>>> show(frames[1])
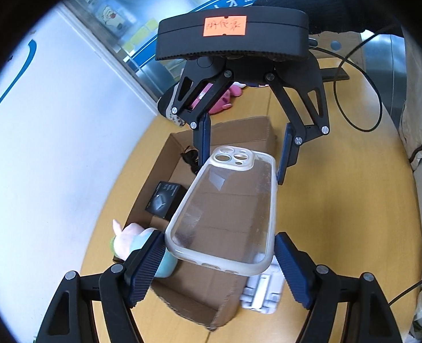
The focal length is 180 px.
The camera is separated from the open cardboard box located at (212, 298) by 28 centimeters.
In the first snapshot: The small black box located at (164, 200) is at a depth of 46 centimeters.
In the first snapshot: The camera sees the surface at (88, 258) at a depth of 64 centimeters.
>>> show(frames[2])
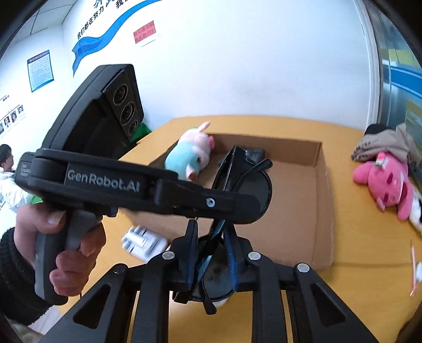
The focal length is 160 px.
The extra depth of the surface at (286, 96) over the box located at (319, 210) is 44 centimeters.
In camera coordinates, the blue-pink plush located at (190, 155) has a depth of 41 centimeters.
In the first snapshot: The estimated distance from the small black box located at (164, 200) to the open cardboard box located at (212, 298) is 28 centimeters.
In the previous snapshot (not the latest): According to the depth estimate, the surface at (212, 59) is 15 centimeters from the camera.
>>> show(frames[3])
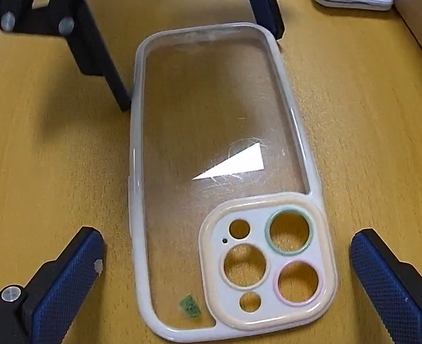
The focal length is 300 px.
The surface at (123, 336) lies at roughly 10 centimeters from the camera.
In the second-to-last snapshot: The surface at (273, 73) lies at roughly 67 centimeters from the camera.
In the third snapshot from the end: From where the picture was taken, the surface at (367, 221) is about 22 centimeters away.
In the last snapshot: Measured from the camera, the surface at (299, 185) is 12 centimeters away.
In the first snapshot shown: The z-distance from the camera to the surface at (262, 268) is 11 centimeters.
